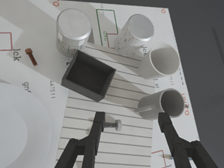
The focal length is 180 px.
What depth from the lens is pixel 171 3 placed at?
1716 millimetres

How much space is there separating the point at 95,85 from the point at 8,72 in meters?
0.21

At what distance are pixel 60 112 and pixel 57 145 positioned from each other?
7.6 cm

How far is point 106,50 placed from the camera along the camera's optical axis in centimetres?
51.3

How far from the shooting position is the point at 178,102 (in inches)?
17.16

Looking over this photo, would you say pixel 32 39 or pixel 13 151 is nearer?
pixel 13 151

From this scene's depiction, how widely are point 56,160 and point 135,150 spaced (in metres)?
0.20

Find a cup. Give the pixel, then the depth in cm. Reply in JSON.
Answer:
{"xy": [161, 61], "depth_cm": 52.4}

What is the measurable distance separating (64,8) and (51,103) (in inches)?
10.51

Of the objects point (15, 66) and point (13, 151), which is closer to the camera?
point (13, 151)

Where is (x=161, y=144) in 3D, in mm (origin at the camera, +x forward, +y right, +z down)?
(497, 138, 171)

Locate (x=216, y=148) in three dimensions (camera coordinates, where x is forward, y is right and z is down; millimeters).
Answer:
(1484, 887, 551)

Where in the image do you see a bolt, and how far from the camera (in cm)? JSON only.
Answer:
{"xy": [115, 125], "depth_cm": 45.1}

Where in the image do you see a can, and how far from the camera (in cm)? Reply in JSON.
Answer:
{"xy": [72, 31], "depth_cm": 37.6}

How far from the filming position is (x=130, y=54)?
507 mm

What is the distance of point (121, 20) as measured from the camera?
0.55m

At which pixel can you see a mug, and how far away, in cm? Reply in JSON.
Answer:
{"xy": [168, 102], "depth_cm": 47.2}

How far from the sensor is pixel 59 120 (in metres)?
0.43

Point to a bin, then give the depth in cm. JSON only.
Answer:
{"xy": [88, 76], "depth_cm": 47.6}

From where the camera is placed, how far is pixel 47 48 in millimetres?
464

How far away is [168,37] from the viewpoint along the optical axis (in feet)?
1.96
